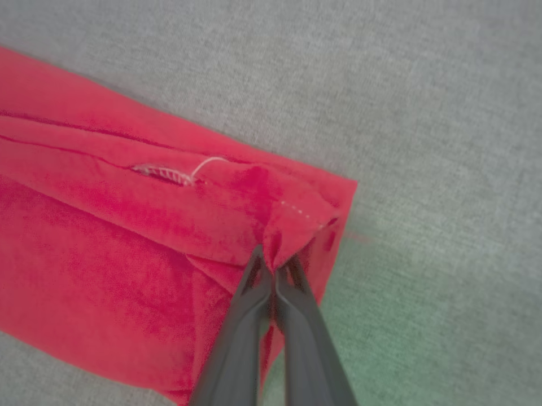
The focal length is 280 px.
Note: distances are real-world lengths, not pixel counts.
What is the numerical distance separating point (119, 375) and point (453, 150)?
0.582 ft

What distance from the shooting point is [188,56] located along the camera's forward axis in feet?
0.450

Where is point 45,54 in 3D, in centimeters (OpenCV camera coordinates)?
(-12.4, -8.1, 14.5)

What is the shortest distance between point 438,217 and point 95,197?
0.491 ft

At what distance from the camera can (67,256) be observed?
12.5 centimetres

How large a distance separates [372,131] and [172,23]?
116 mm

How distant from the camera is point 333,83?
13.0 cm

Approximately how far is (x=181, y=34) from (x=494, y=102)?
0.155m

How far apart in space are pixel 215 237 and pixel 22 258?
9.8cm

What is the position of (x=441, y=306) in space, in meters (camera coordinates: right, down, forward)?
(0.069, 0.042, 0.112)

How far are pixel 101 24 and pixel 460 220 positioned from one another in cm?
20.3

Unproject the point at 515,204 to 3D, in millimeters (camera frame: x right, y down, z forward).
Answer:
(104, 1, 116)

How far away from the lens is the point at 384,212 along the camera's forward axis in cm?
11.9

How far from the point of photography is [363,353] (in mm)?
112

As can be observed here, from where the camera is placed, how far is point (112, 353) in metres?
0.120

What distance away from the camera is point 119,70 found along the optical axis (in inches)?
5.46

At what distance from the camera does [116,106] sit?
127mm

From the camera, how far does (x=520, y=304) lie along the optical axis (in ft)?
0.360
